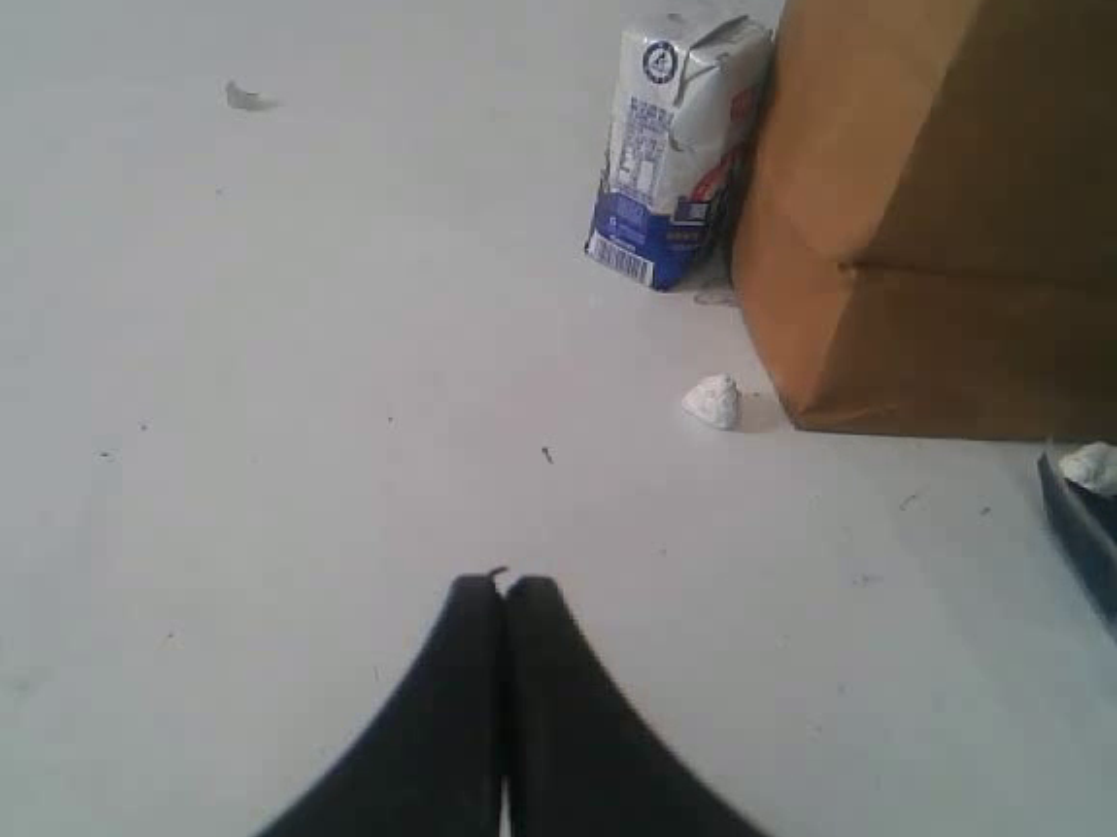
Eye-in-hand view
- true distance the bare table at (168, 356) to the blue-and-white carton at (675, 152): 8.0 in.
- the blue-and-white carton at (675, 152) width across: 2.0 in.
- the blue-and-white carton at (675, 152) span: 4.2 in.
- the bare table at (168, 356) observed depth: 13.6 in.
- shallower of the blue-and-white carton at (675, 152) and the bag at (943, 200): The bag.
